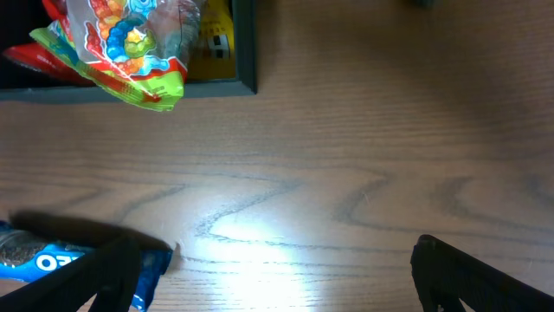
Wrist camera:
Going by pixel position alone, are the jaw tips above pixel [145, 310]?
yes
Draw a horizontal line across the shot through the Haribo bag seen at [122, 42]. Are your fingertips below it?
yes
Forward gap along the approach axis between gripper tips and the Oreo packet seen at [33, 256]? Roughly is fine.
5 in
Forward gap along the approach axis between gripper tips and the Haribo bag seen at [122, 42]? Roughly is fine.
5 in
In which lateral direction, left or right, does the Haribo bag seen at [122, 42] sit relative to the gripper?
left
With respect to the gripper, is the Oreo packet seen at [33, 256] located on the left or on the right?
left
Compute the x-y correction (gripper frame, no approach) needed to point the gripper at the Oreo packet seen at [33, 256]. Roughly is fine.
9 in to the left, then 5 in down
